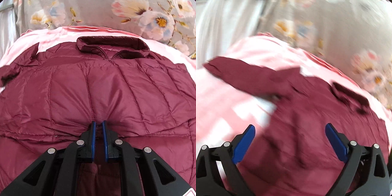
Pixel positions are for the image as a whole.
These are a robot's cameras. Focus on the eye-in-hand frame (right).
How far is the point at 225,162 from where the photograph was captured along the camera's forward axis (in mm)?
39

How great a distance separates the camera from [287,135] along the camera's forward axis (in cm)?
17.2

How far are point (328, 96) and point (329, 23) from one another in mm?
396

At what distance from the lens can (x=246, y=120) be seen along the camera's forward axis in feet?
0.594

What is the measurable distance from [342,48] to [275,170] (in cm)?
57.1

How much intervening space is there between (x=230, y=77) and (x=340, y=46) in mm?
539

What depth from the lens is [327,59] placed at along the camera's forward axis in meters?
0.504

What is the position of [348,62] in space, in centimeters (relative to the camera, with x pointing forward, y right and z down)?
(43.9, 31.6, -20.6)

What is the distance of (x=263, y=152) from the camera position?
0.135 meters

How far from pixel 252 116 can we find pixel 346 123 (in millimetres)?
246

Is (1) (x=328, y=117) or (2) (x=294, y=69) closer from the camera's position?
(1) (x=328, y=117)

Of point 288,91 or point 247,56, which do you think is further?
point 247,56

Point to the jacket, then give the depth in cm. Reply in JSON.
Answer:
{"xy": [312, 120], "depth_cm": 21.9}

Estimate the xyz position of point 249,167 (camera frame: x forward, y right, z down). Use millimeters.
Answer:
(105, -70, 114)

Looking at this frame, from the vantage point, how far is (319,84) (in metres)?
0.359

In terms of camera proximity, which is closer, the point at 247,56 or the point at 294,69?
the point at 294,69

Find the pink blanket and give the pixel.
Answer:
(206,108)

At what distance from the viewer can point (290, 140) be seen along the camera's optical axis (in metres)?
0.167

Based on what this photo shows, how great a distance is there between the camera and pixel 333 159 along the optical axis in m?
0.156
